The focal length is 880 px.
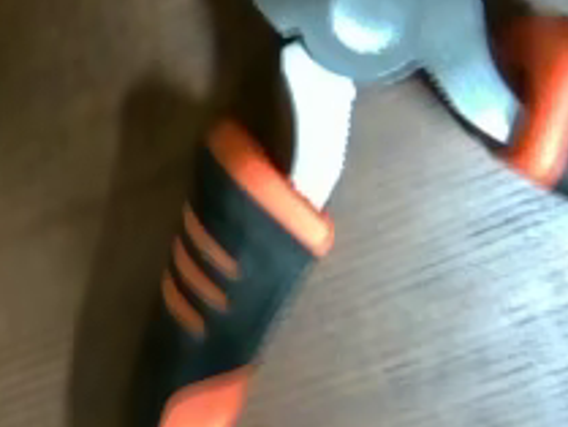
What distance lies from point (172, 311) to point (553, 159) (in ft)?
0.157

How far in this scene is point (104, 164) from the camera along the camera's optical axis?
0.117 meters

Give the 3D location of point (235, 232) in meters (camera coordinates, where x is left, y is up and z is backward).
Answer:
(0.006, -0.002, -0.108)

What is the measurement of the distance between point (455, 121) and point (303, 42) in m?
0.027

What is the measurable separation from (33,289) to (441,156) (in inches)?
2.30

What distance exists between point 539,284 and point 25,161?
7.6 centimetres

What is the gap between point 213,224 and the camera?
108 mm

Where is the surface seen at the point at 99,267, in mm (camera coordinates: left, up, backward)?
(26, -8, -123)

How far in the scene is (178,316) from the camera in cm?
11.3

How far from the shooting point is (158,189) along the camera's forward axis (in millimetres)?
120

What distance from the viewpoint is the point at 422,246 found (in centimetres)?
13.2

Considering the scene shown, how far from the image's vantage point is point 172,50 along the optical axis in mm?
113

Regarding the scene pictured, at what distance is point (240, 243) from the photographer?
10.8 centimetres

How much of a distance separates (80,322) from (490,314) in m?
0.060

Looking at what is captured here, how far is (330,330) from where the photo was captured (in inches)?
5.32

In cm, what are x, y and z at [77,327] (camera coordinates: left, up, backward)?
(3.0, -1.7, -12.6)

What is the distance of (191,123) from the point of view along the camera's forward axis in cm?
11.7
